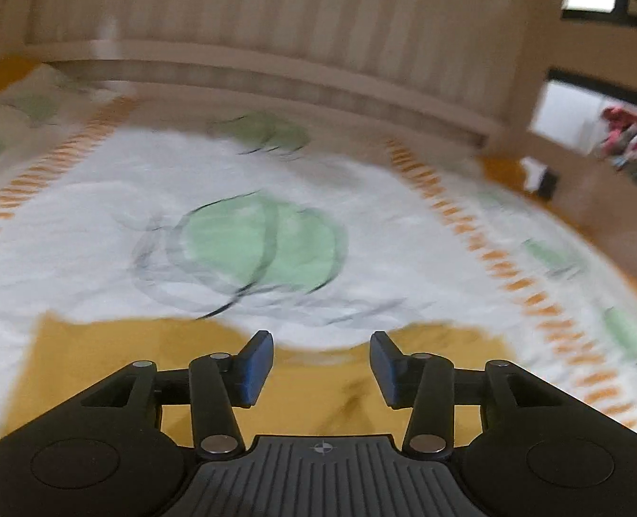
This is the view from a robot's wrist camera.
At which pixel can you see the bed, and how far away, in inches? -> column 89, row 237, 15 inches
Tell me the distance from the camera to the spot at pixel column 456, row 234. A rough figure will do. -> 26 inches
